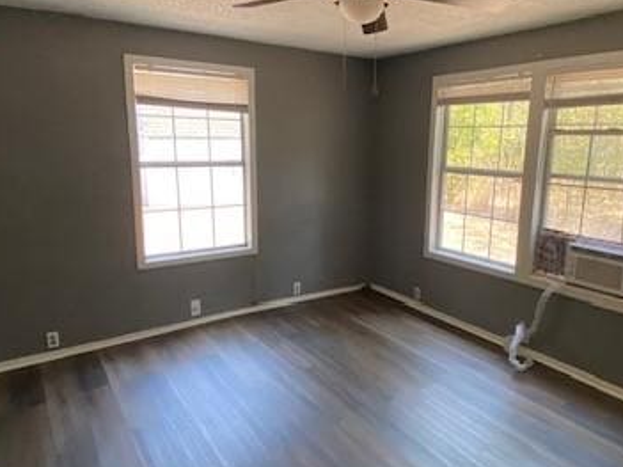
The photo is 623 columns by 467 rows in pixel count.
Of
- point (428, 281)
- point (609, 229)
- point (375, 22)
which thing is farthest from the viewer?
point (428, 281)

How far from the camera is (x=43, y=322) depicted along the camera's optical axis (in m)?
3.47

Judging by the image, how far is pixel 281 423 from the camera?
269cm

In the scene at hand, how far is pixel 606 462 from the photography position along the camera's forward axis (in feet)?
7.43

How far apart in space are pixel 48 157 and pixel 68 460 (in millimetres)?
1993

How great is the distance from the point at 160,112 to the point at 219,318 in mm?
1829

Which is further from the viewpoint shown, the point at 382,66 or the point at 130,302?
the point at 382,66

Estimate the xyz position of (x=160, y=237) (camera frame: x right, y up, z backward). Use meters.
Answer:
(-1.23, -0.03, -3.90)

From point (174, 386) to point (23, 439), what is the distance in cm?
83

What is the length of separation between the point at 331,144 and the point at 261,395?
2.55 m

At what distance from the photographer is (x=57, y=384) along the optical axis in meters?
3.17

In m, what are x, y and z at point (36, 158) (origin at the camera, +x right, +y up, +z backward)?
(-1.87, 0.51, -3.29)

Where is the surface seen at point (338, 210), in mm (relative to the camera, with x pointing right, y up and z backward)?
(300, 242, -4757)

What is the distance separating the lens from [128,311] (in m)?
3.78

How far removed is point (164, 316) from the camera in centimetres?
395

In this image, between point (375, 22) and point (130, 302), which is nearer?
point (375, 22)

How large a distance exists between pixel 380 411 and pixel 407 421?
0.60ft

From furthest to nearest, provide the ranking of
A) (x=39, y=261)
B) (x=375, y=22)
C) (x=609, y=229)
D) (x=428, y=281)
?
(x=428, y=281) > (x=39, y=261) > (x=609, y=229) > (x=375, y=22)

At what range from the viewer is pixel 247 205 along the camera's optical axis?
4238 millimetres

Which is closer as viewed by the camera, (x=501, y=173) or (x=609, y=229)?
(x=609, y=229)

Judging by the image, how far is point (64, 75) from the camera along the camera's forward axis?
330 centimetres

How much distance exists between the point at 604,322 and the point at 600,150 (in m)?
1.15

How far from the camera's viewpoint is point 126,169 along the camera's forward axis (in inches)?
142
